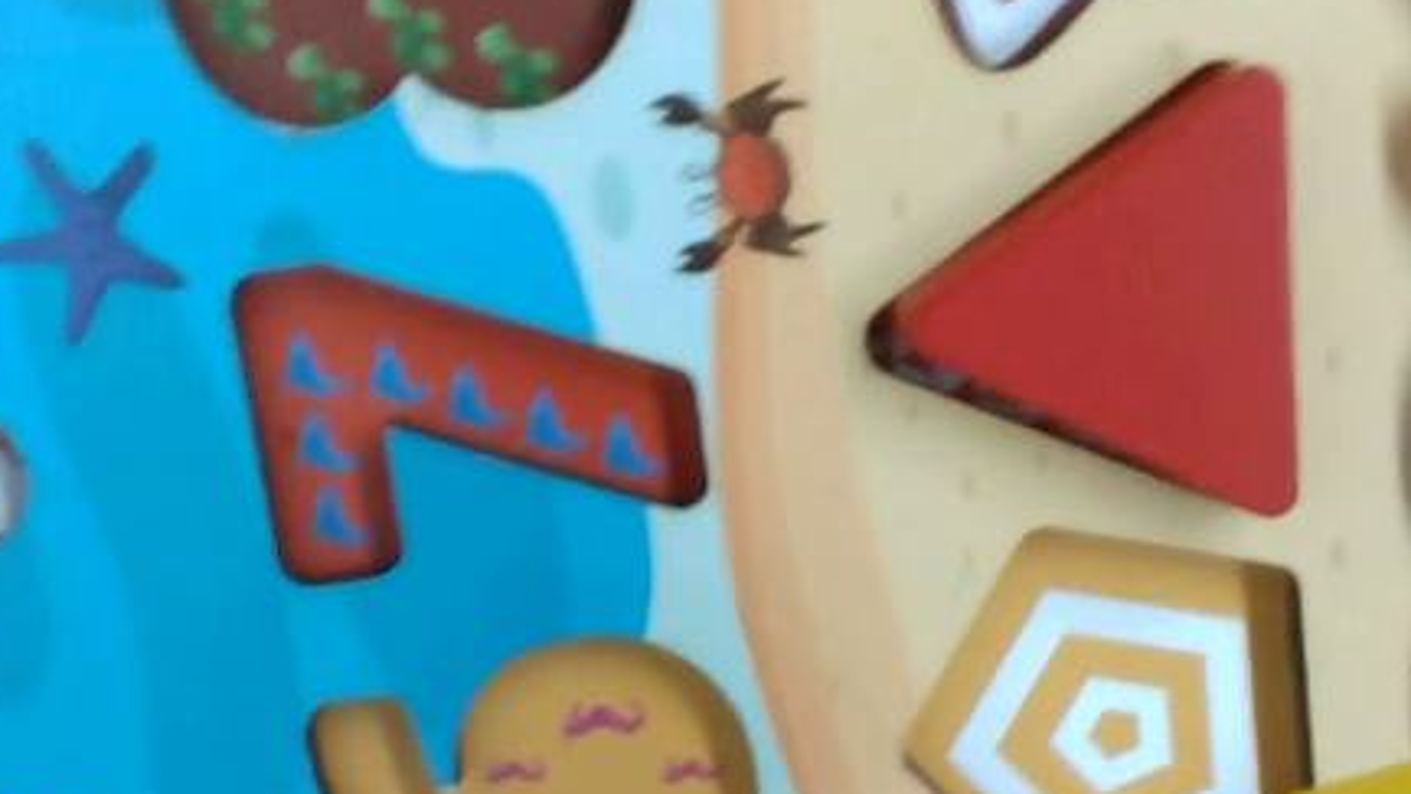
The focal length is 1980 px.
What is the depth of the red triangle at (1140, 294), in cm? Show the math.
Real size ≈ 2.9 cm
Edges: (892, 303), (1287, 289)
Size in pixels = sqrt((1287 - 892)^2 + (303 - 289)^2) = 395 px
Depth = focal length * real size / size in pixels = 1980 * 2.9 / 395 = 14.5 cm
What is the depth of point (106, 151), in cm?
15.8
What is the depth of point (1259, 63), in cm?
15.3
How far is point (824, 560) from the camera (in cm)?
16.2
